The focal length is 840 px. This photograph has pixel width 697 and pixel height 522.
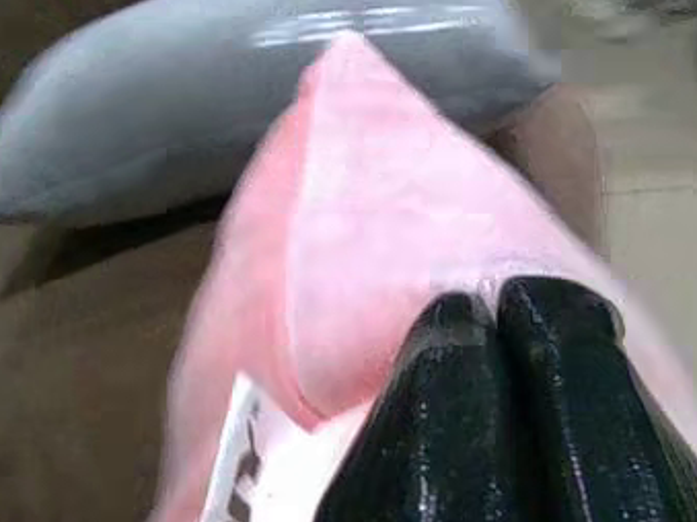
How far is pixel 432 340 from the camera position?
7.9 centimetres

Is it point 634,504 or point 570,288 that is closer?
point 634,504

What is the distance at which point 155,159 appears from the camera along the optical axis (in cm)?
59.8

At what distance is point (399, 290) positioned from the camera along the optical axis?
5.22 inches

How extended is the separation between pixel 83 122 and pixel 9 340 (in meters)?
0.154

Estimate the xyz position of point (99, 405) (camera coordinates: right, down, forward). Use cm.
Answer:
(-14.7, 8.6, 51.9)

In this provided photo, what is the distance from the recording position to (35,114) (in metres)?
0.582

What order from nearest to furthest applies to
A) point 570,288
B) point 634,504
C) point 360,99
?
point 634,504 < point 570,288 < point 360,99

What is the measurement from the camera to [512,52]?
0.542 meters

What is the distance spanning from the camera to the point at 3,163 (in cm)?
58.3

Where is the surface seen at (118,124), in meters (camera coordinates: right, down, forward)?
(-0.155, -0.093, 0.581)

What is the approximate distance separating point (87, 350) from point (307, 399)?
1.480 ft

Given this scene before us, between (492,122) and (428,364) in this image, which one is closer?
(428,364)

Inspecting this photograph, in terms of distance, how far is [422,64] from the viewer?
555 mm

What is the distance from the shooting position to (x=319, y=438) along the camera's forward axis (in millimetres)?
132

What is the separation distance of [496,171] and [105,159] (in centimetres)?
45.4

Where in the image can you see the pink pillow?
[389,206]
